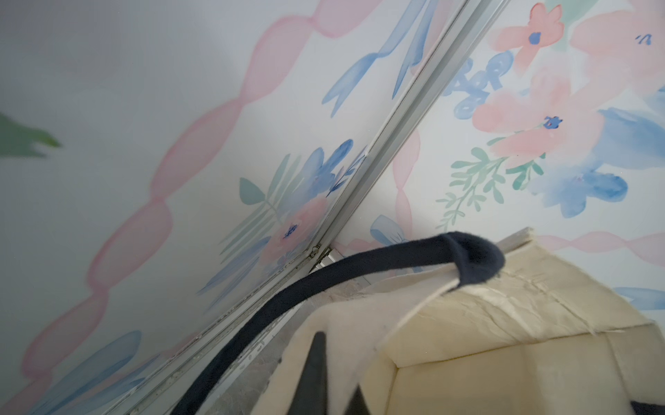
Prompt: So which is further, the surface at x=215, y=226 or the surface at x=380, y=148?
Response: The surface at x=380, y=148.

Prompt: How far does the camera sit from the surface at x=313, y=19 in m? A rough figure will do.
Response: 0.10 m.

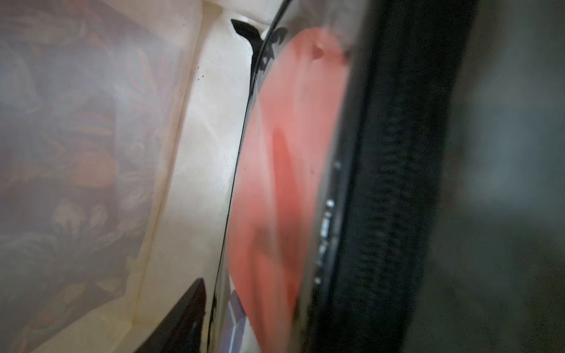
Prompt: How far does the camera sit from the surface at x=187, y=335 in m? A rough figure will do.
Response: 0.06 m.

